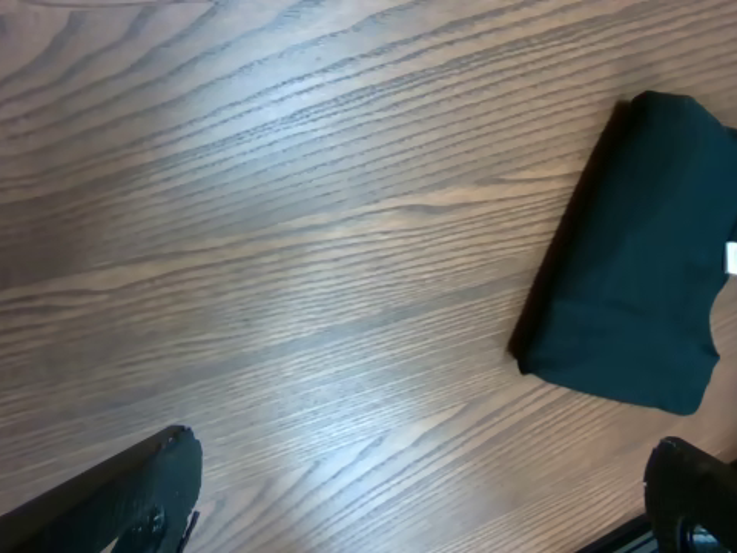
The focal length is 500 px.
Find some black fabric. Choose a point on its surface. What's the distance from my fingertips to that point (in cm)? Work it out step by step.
Where the fingertips would meet: at (421, 454), depth ≈ 9.5 cm
Black fabric: at (690, 183), depth ≈ 36.0 cm
Ahead = object depth - fingertip depth = 36.0 - 9.5 = 26.5 cm
Right of the fingertips ≈ 19.2 cm
Down from the fingertips ≈ -10.2 cm
Total distance = √(ahead² + right² + down²) = √(26.5² + 19.2² + (-10.2)²) = 34.3 cm
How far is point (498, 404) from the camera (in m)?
0.395
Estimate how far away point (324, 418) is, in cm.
33.5
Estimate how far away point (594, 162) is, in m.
0.377
